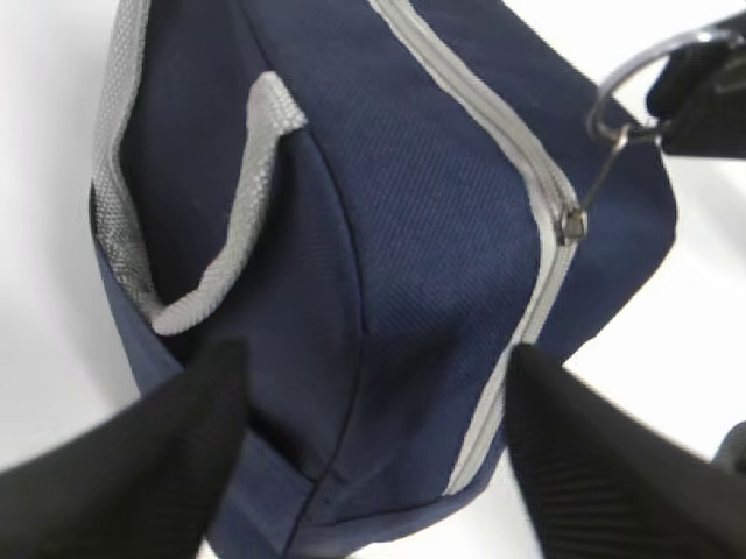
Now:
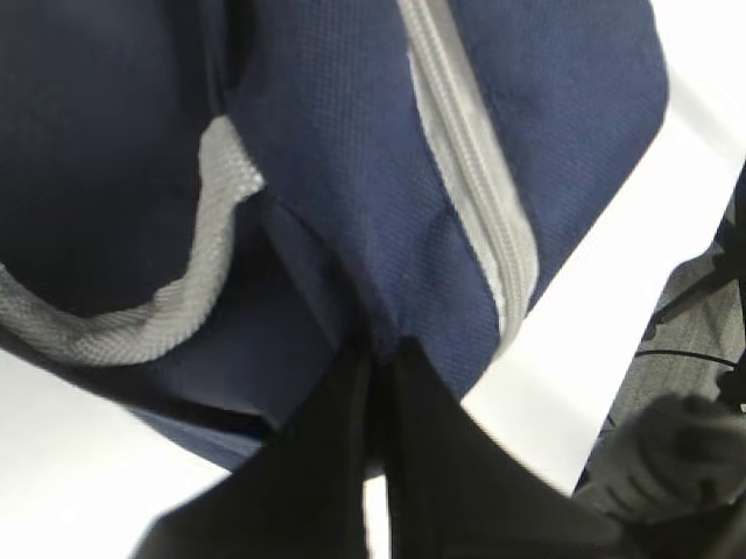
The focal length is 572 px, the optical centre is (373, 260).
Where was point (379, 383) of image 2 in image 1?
on the gripper
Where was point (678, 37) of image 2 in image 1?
[733, 198]
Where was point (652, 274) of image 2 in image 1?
[701, 428]
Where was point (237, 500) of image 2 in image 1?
on the gripper
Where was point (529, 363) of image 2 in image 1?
hidden
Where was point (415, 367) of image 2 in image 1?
on the gripper
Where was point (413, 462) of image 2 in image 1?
on the gripper
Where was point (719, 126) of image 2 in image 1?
out of view
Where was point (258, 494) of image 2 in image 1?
on the gripper
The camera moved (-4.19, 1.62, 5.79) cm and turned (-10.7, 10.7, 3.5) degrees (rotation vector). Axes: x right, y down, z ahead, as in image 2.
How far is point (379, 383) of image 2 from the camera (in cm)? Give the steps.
In image 1: it moves with the camera, so can't triangulate
Estimated depth ≈ 10.9 cm
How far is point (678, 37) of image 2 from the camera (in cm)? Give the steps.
In image 1: (733, 198)
Lens distortion: small
Corrected for the turn = (733, 198) rotated by (10.7, -10.7, -3.5) degrees = (602, 79)
Shift in x = 602 - 678 = -76 px
Pixels from centre = 602 - 373 = 229 px
Depth = (focal length × move right - pixels from centre × move ahead) / shift = (572 × (-4.19) - 229 × 5.79) / (-76) = (-2396.68 - 1325.91) / (-76) = -3722.59 / (-76) = 49.0 cm
